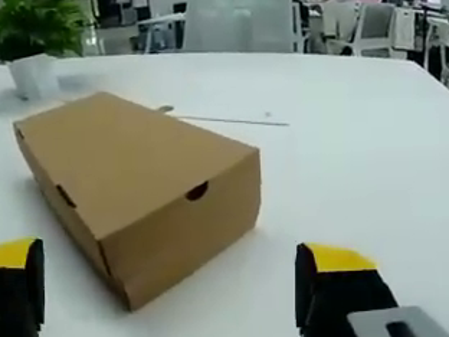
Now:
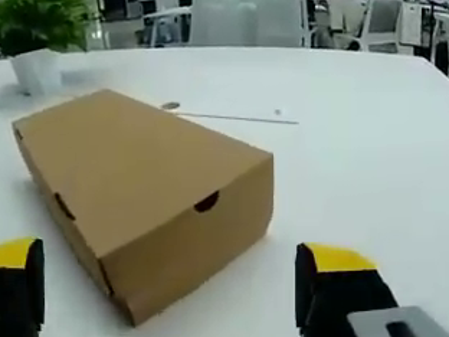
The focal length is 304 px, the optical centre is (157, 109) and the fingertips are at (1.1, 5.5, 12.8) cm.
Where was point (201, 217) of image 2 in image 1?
[192, 206]
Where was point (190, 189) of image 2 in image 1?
[182, 181]
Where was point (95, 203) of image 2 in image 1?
[95, 193]
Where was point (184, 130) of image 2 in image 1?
[179, 130]
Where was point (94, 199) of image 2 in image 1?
[94, 190]
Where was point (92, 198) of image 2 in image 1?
[93, 189]
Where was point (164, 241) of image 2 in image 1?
[158, 226]
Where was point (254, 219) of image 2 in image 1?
[242, 211]
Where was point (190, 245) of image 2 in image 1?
[182, 231]
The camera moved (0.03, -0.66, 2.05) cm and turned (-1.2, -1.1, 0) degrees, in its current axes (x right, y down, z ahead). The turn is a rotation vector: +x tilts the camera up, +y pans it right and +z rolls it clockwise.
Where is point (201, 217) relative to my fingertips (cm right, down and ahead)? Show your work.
In image 1: (192, 206)
Lens distortion: too large to triangulate
Estimated depth: about 19.2 cm
Right of the camera: about 3.0 cm
Down from the camera: about 7.2 cm
Offset = (right, down, depth) - fingertips = (3.0, 7.2, 19.2) - (1.1, 5.5, 12.8) = (1.9, 1.7, 6.4) cm
Between the fingers? no
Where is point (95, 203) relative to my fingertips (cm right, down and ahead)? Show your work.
In image 1: (95, 193)
Lens distortion: too large to triangulate
Estimated depth: about 20.4 cm
Right of the camera: about -4.4 cm
Down from the camera: about 6.6 cm
Offset = (right, down, depth) - fingertips = (-4.4, 6.6, 20.4) - (1.1, 5.5, 12.8) = (-5.5, 1.1, 7.6) cm
Between the fingers? no
